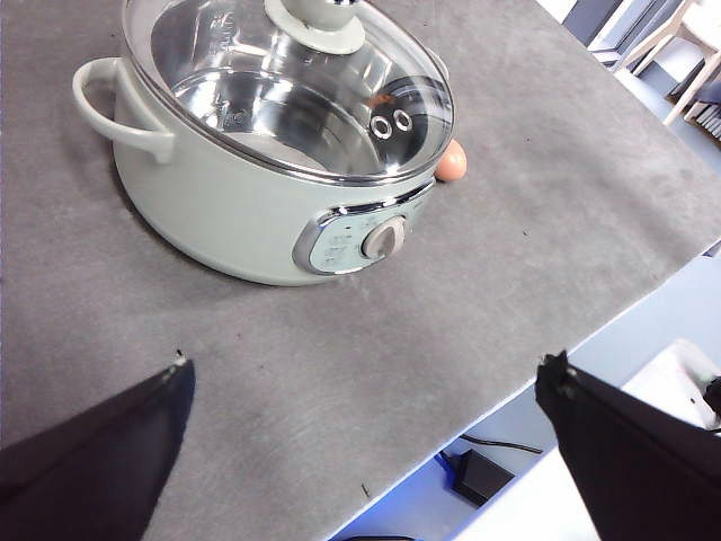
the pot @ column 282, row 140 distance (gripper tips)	16 in
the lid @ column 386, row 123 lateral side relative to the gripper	right
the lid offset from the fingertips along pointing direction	14 in
